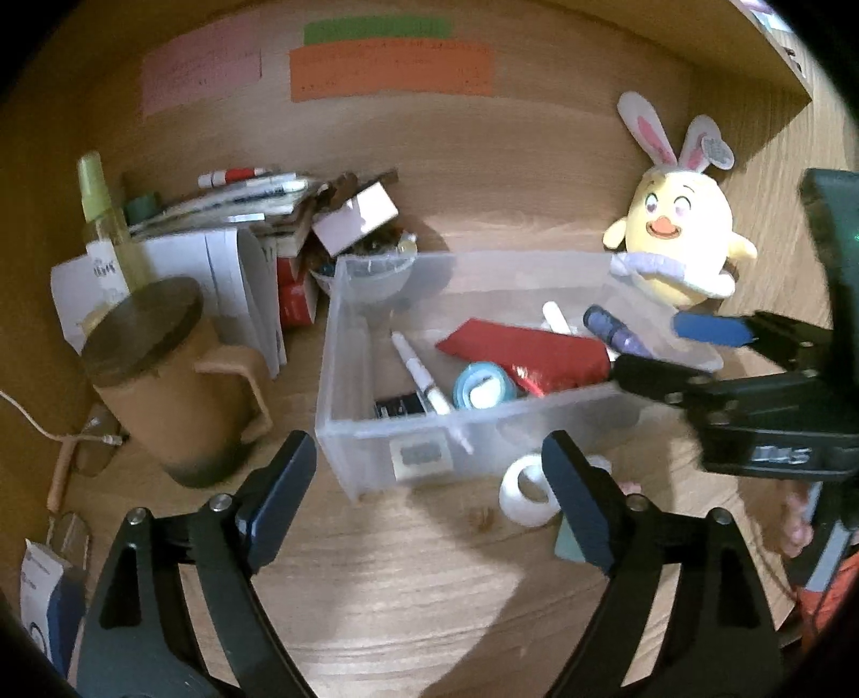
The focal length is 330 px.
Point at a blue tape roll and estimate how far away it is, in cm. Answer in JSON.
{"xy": [478, 374], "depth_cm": 21.4}
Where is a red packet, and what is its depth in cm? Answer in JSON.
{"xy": [544, 362], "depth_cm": 21.2}
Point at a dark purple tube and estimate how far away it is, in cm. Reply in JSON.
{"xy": [597, 318], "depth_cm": 27.8}
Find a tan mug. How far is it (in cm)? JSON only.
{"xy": [186, 393], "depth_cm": 13.5}
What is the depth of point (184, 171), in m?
0.245
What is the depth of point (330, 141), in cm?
27.7
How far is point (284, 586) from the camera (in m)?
0.134
